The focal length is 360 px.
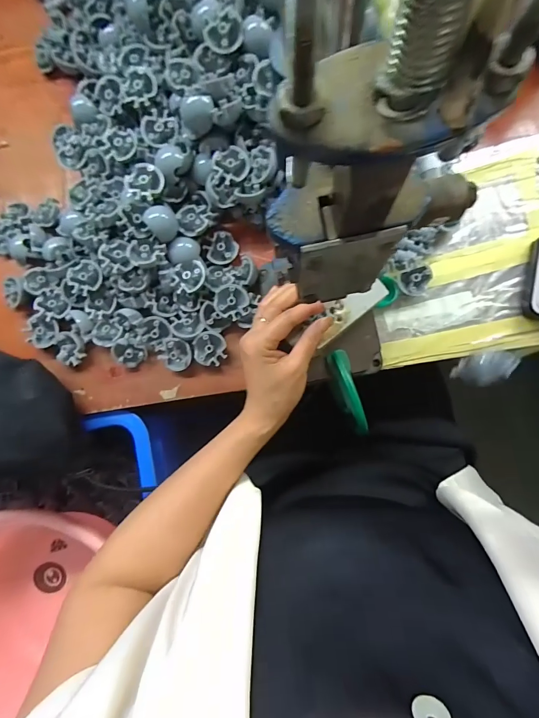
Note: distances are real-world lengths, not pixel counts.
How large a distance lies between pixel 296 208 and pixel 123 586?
1.085 ft

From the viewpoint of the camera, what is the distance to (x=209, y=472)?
0.327m

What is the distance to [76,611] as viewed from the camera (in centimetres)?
29.2

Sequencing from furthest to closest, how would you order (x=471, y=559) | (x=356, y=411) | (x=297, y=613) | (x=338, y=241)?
(x=356, y=411) > (x=471, y=559) > (x=297, y=613) > (x=338, y=241)

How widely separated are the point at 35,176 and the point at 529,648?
66.3 cm

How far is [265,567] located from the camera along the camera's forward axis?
229mm

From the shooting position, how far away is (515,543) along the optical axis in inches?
9.02

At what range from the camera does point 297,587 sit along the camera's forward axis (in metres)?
0.216

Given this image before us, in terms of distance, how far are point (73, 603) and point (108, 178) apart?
16.81 inches

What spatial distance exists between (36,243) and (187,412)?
0.268 metres

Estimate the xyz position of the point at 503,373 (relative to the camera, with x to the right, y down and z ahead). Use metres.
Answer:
(0.167, 0.011, 0.253)

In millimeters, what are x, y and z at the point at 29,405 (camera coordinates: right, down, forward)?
(-243, 47, 360)

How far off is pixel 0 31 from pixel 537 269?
754 mm

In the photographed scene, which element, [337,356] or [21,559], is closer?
[337,356]

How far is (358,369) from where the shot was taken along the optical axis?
1.210ft

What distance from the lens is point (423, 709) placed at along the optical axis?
0.534ft

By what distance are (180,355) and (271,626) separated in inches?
10.54

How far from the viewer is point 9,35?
48.7cm

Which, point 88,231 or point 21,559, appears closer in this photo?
point 88,231

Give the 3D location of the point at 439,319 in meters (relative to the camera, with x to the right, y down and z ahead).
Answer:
(0.189, -0.044, 0.397)

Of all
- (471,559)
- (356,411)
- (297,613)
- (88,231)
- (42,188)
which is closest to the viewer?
(297,613)

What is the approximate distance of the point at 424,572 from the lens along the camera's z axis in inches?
9.02

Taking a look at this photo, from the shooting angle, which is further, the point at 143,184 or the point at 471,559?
the point at 143,184
